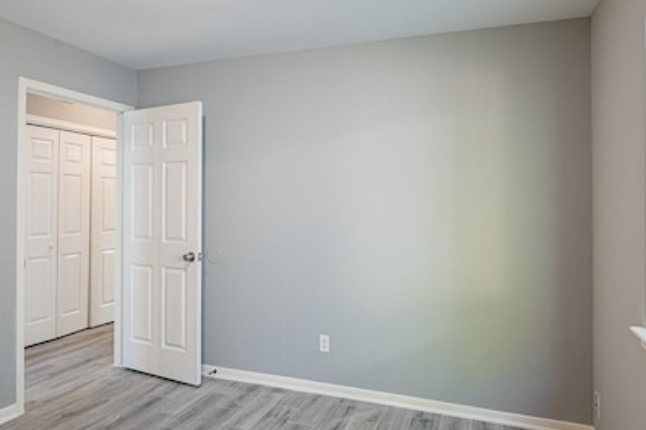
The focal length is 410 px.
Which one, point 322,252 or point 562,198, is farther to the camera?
point 322,252

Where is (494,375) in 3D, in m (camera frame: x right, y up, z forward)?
(1.07, -0.98, 2.56)

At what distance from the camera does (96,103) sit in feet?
10.7

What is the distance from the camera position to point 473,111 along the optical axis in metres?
2.52

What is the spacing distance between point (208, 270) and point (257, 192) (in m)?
0.75

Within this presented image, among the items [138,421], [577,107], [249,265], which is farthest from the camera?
[249,265]

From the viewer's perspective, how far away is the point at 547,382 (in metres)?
2.43

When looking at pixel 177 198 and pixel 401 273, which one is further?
pixel 177 198

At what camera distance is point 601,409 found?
2.15 meters

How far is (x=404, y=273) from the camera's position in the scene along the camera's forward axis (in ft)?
9.03

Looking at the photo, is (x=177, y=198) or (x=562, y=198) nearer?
(x=562, y=198)

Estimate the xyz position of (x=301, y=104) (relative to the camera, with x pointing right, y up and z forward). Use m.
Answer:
(-0.15, 0.82, 3.01)

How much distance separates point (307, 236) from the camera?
3.03m

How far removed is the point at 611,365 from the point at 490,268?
778 millimetres

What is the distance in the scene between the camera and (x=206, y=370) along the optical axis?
3.40 metres

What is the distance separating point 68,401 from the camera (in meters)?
3.00

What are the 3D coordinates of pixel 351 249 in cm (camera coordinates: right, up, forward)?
(21, -23, 290)

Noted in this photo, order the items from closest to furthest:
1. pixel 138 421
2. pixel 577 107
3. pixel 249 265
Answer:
pixel 577 107
pixel 138 421
pixel 249 265

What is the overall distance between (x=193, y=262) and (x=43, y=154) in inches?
84.5

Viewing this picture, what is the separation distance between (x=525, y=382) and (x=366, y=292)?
3.62 ft

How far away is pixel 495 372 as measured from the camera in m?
2.55

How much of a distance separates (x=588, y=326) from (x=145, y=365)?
317 cm

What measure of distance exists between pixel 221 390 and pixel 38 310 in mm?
2224
